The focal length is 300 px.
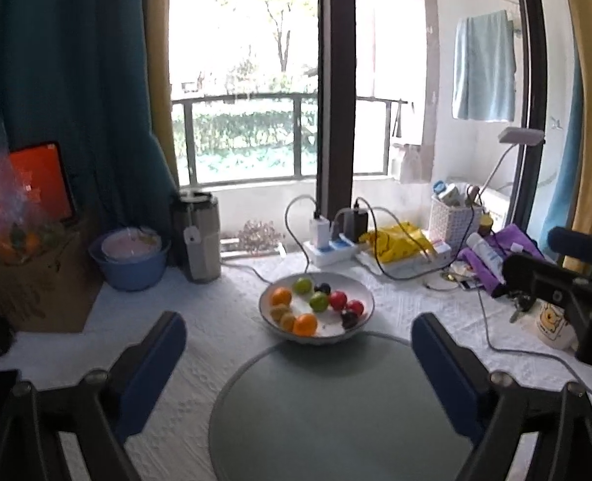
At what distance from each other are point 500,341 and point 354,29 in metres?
0.671

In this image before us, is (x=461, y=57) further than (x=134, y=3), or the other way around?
(x=461, y=57)

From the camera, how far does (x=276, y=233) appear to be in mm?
1974

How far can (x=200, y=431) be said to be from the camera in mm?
269

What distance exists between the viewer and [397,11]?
1718 millimetres

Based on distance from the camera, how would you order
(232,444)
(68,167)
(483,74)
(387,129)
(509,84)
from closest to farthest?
(232,444)
(68,167)
(509,84)
(483,74)
(387,129)

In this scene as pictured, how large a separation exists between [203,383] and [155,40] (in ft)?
1.681

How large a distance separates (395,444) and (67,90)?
764mm

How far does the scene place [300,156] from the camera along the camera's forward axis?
6.880 feet

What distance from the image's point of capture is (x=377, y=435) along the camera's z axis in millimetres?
264

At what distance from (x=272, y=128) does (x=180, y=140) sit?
0.637 m

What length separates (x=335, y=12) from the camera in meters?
0.506

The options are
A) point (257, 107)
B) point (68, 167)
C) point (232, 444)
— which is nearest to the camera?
point (232, 444)

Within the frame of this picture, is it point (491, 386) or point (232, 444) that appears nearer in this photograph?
point (491, 386)

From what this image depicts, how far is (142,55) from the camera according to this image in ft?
1.152

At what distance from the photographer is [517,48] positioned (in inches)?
42.50

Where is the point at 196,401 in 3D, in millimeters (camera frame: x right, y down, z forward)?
(-119, 193, 306)

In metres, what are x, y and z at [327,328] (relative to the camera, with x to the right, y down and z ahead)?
(0.046, 0.129, 0.426)

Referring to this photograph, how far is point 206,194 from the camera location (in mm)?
522

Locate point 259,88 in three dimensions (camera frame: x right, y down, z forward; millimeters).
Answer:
(-241, -1005, 1791)

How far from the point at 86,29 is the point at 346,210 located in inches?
25.54

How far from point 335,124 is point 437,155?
1.975 m

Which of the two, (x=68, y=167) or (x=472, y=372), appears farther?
(x=68, y=167)
